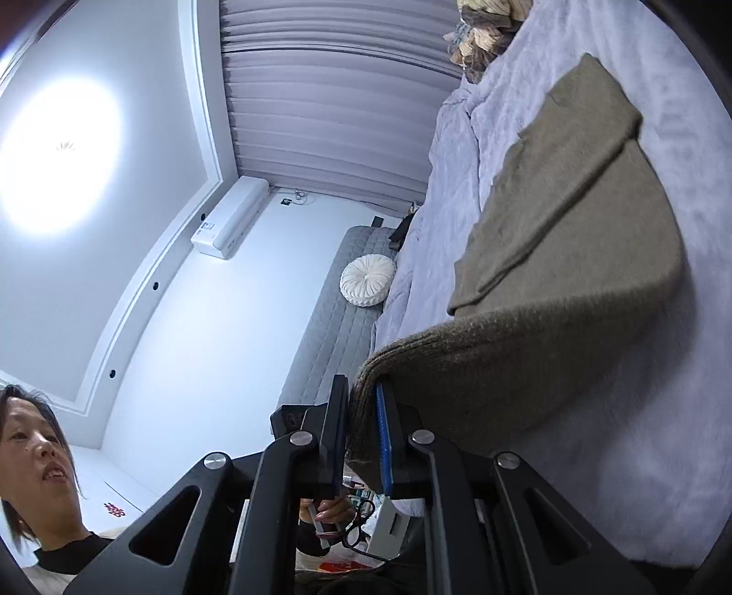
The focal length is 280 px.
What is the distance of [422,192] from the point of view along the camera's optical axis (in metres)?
2.184

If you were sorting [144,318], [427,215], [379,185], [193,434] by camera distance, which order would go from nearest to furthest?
[427,215]
[193,434]
[144,318]
[379,185]

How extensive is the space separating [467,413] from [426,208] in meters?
1.246

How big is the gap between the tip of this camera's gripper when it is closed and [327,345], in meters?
1.516

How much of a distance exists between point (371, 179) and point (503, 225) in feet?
6.935

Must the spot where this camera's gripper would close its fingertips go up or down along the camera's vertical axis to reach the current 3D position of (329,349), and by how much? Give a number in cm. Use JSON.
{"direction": "down", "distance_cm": 17.0}

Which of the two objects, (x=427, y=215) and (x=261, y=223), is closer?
(x=427, y=215)

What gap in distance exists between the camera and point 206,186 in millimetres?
2125

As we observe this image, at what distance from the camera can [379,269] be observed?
5.483 feet

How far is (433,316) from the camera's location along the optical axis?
0.611 metres

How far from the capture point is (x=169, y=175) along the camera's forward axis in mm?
1658

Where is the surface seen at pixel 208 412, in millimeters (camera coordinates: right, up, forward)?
(-934, -616, 1496)

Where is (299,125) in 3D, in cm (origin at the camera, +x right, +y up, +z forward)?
(-47.1, 148.9, 182.7)

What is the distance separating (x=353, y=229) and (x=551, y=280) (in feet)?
6.790

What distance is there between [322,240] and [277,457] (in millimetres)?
2267

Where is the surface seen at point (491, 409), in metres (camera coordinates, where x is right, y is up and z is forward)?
(0.064, -0.046, 0.119)

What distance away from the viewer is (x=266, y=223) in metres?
2.287

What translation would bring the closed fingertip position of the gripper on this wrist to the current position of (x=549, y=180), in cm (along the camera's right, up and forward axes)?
(21.0, 18.4, 10.4)

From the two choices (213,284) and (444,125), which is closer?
(444,125)

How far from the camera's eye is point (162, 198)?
1.688 metres

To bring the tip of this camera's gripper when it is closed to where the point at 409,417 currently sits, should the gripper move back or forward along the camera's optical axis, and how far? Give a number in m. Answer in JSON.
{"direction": "back", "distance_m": 0.041}

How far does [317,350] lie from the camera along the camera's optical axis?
161.8 cm

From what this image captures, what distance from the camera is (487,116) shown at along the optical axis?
487mm

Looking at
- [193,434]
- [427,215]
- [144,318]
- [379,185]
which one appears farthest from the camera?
[379,185]

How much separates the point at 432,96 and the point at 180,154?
1.951 metres

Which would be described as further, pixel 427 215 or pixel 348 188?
pixel 348 188

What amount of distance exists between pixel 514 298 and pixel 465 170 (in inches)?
22.56
